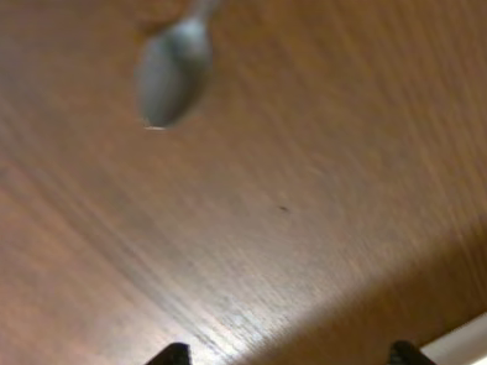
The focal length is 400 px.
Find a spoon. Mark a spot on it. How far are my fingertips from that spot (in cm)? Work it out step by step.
Where the fingertips would meet: pixel (288, 363), depth ≈ 9.5 cm
Spoon: pixel (174, 66), depth ≈ 17.2 cm
Forward = object depth − fingertip depth = 17.2 − 9.5 = 7.7 cm
Right of the fingertips ≈ -5.0 cm
Down from the fingertips ≈ -10.0 cm
Distance = √(forward² + right² + down²) = √(7.7² + (-5.0)² + (-10.0)²) = 13.6 cm
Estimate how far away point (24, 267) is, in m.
0.212
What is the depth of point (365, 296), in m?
0.247
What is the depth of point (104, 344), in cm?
24.4
